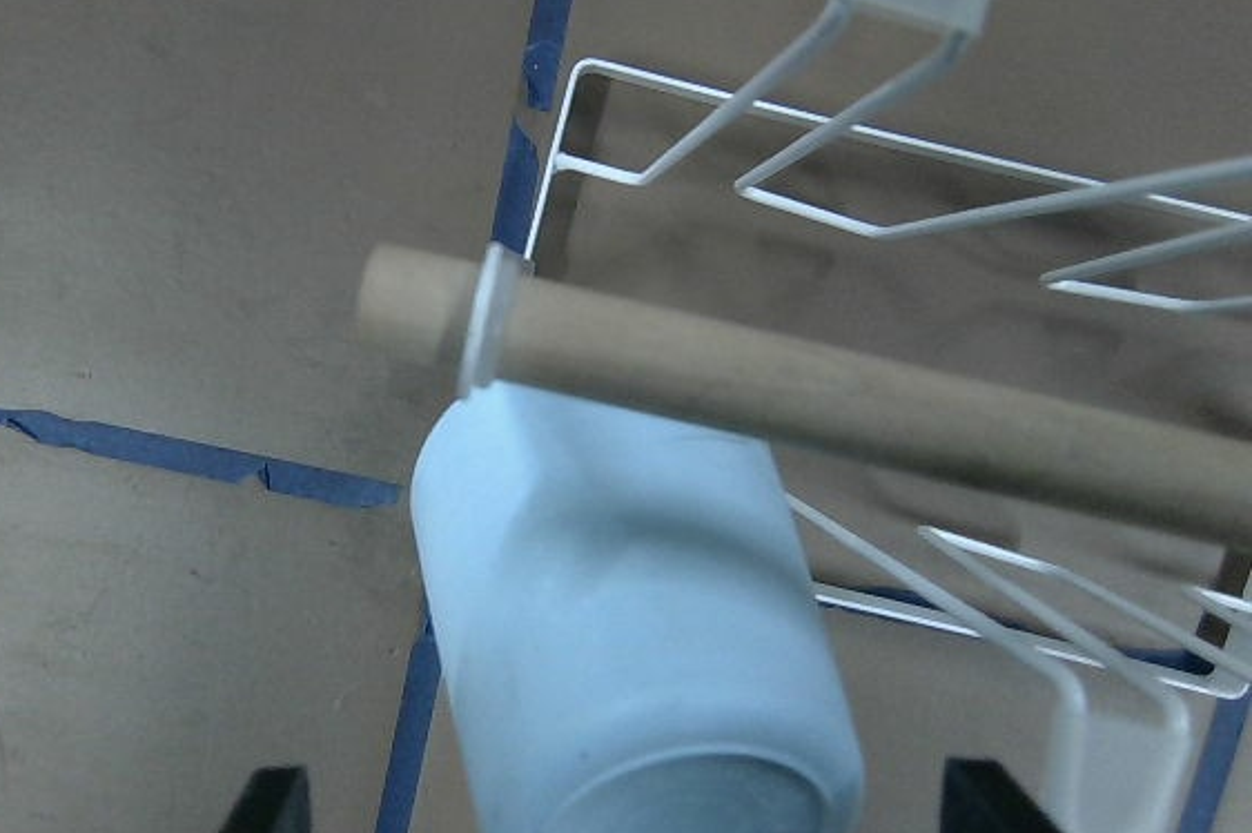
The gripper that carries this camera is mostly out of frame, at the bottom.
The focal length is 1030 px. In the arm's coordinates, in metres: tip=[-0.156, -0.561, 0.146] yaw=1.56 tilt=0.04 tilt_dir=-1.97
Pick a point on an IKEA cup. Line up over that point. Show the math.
IKEA cup: at (660, 749)
Going straight down, the gripper lands at: (621, 794)
Offset right in the image ≈ 0.005 m
Offset up in the image ≈ 0.015 m
Image right, in the arm's axes = (cos(yaw), sin(yaw)) = (cos(1.56), sin(1.56)) = (0.011, 1.000)
Image up, in the arm's axes = (-sin(yaw), cos(yaw)) = (-1.000, 0.011)
Move = offset right × image right + offset up × image up = 0.005 × (0.011, 1.000) + 0.015 × (-1.000, 0.011) = (-0.015, 0.005) m
Target = tip + move = (-0.156, -0.561) + (-0.015, 0.005) = (-0.171, -0.556) m
Length of the move = √((-0.015)² + 0.005²) = 0.016 m
Lined up before moving (within 0.02 m)? 0.016 < 0.02, so yes
